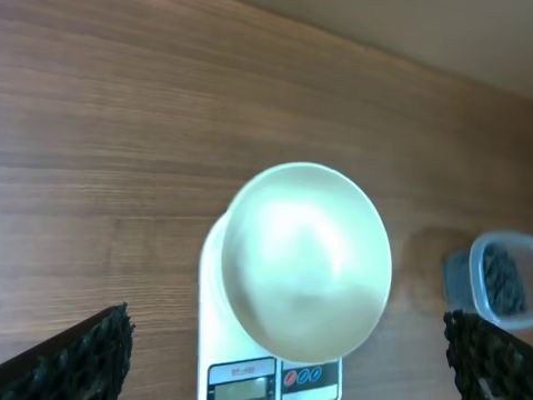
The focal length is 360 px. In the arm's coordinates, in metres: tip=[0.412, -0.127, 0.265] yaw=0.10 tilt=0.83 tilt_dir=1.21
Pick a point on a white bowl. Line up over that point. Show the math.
White bowl: at (305, 255)
Spot straight below the gripper: (165, 306)
Offset right in the image ≈ 0.130 m
Offset up in the image ≈ 0.052 m
Image right, in the arm's axes = (cos(yaw), sin(yaw)) = (cos(0.10), sin(0.10)) = (0.995, 0.100)
Image up, in the arm's axes = (-sin(yaw), cos(yaw)) = (-0.100, 0.995)
Move = offset right * image right + offset up * image up = 0.130 * (0.995, 0.100) + 0.052 * (-0.100, 0.995) = (0.124, 0.065) m
Goal = tip + move = (0.412, -0.127) + (0.124, 0.065) = (0.536, -0.062) m
Distance to move = sqrt(0.124^2 + 0.065^2) = 0.140 m
Already lined up (within 0.02 m)? 0.140 >= 0.02, so no
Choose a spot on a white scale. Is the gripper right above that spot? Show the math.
White scale: at (242, 373)
Spot straight below the gripper: (165, 306)
Offset right in the image ≈ 0.071 m
Offset up in the image ≈ -0.060 m
Image right, in the arm's axes = (cos(yaw), sin(yaw)) = (cos(0.10), sin(0.10)) = (0.995, 0.100)
Image up, in the arm's axes = (-sin(yaw), cos(yaw)) = (-0.100, 0.995)
Move = offset right * image right + offset up * image up = 0.071 * (0.995, 0.100) + (-0.060) * (-0.100, 0.995) = (0.077, -0.053) m
Goal = tip + move = (0.412, -0.127) + (0.077, -0.053) = (0.489, -0.180) m
Distance to move = sqrt(0.077^2 + (-0.053)^2) = 0.093 m
Lined up (within 0.02 m)? 0.093 >= 0.02, so no
